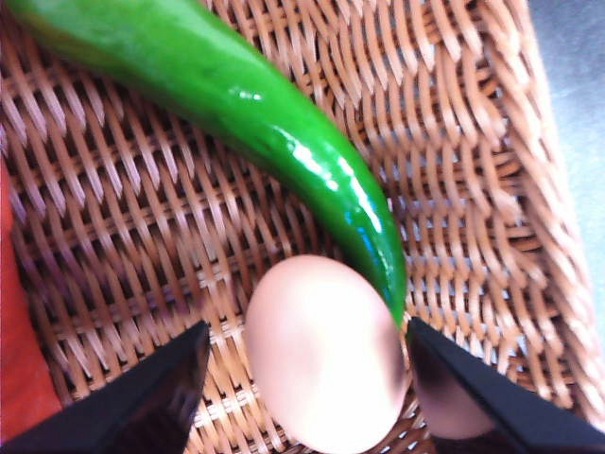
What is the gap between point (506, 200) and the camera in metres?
0.12

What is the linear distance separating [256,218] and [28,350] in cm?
7.2

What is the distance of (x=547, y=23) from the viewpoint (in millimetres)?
178

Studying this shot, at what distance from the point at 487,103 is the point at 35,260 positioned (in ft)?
0.43

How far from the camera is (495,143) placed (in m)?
0.11

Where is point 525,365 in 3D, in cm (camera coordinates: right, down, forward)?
(6.6, 4.3, 13.5)

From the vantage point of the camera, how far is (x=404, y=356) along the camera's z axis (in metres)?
0.13

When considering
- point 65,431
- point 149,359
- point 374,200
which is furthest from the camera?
point 374,200

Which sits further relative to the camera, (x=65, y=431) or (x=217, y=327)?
(x=217, y=327)

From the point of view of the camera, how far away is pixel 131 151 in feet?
0.42

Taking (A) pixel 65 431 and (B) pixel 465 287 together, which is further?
(B) pixel 465 287

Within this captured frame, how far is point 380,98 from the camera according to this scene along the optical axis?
13.0cm

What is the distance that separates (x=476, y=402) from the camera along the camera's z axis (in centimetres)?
8.2

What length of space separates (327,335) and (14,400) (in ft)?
0.26

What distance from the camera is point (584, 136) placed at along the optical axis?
19.0 centimetres

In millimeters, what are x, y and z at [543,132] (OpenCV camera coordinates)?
(58, -24, 109)

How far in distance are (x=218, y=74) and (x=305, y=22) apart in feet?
0.16

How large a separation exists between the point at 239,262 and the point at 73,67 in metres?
0.07

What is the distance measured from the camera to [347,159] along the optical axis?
0.387 ft

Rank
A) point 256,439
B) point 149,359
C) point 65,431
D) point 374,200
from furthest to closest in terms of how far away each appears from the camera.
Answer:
1. point 256,439
2. point 374,200
3. point 149,359
4. point 65,431

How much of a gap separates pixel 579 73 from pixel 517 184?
4.30 inches

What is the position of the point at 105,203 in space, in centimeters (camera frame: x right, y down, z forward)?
(-6.2, -0.7, 12.9)

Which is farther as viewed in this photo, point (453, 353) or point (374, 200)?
point (374, 200)
